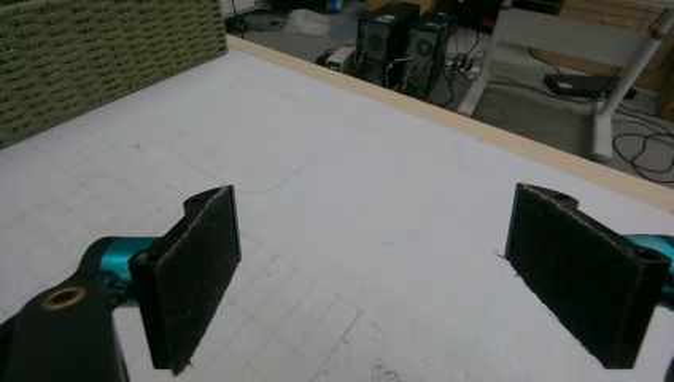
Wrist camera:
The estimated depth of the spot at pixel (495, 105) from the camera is 70.2 inches.
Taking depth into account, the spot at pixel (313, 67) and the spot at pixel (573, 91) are 74.0 inches apart.
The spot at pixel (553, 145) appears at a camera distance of 61.0 inches.
